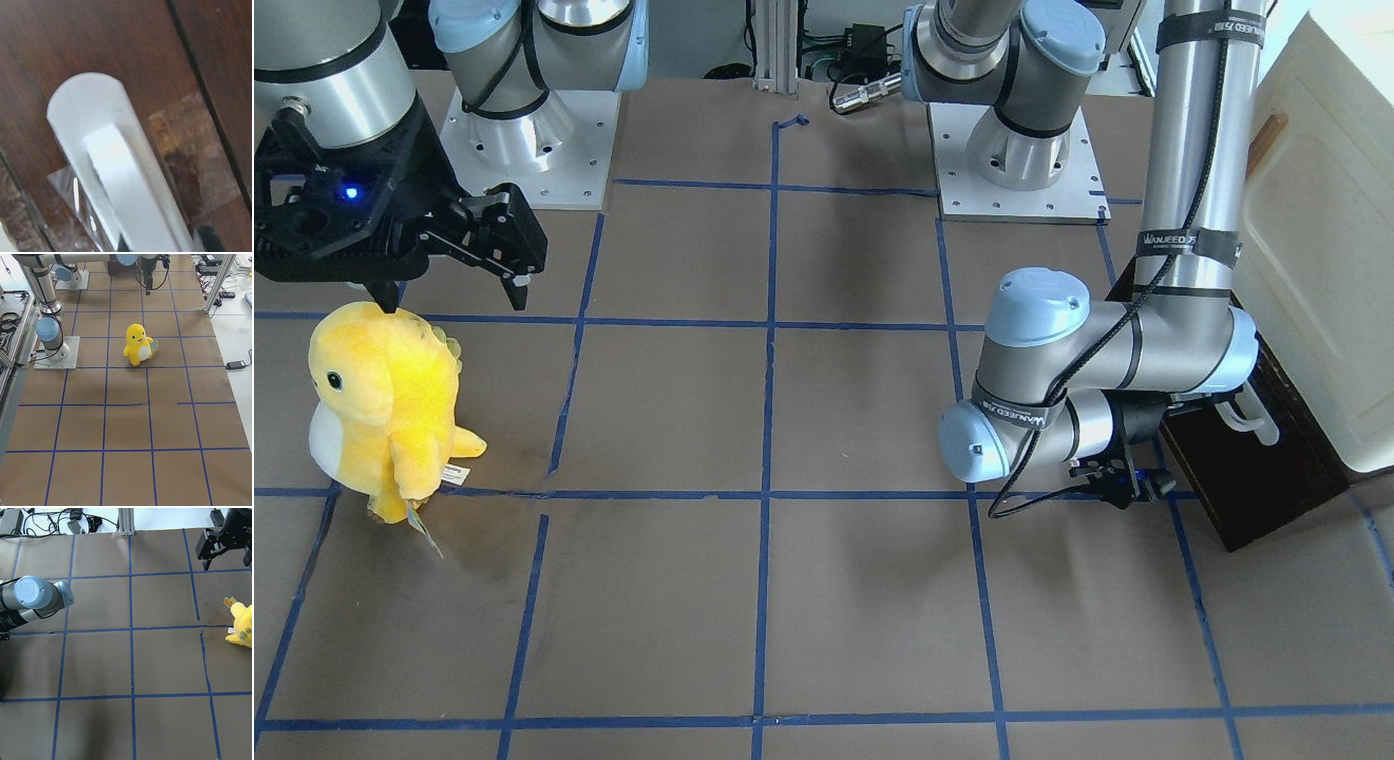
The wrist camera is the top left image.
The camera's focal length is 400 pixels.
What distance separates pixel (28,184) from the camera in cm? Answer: 14.9
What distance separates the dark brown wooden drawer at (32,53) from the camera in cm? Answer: 14.3
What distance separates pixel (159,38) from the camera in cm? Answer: 14.7
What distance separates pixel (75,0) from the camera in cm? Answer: 14.2
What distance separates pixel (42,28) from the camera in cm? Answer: 14.2
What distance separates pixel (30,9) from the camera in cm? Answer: 14.0
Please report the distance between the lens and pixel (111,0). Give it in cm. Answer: 14.3
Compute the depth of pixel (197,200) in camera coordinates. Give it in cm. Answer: 15.9
